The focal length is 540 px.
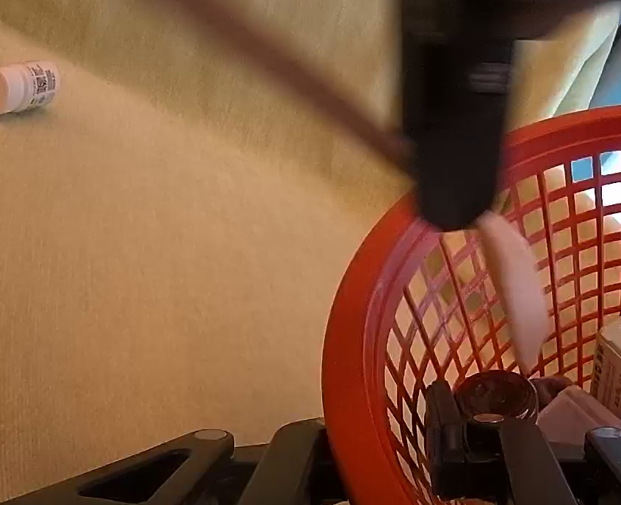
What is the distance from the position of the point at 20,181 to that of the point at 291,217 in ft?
0.90

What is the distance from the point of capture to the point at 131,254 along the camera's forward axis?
344 mm

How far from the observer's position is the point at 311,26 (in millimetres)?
519

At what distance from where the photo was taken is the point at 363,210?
64.7 cm

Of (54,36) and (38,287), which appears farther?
(54,36)

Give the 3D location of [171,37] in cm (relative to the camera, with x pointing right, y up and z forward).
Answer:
(-14.0, 20.8, 49.4)

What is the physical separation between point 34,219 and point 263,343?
0.17 meters

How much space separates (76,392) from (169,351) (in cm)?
6.9

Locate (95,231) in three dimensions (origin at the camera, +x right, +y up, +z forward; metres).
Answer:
(-0.140, 0.015, 0.339)

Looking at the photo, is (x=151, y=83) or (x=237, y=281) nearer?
(x=237, y=281)

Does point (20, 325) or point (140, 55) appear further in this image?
point (140, 55)

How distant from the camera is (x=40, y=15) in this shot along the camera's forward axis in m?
0.45

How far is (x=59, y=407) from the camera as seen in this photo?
0.22 metres

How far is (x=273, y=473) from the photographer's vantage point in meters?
0.08

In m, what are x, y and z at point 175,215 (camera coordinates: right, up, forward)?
(-0.104, 0.029, 0.413)

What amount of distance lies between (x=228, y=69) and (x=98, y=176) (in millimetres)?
199

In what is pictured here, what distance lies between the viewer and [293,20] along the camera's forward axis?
1.679 ft

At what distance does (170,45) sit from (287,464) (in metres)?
0.50

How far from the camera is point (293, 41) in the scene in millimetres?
524

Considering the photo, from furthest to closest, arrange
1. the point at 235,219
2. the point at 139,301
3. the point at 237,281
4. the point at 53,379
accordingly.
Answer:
the point at 235,219 > the point at 237,281 > the point at 139,301 > the point at 53,379

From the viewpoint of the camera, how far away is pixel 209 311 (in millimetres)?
347

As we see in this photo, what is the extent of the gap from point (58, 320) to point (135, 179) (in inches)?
7.09

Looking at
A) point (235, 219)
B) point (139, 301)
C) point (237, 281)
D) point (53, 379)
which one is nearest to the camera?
point (53, 379)
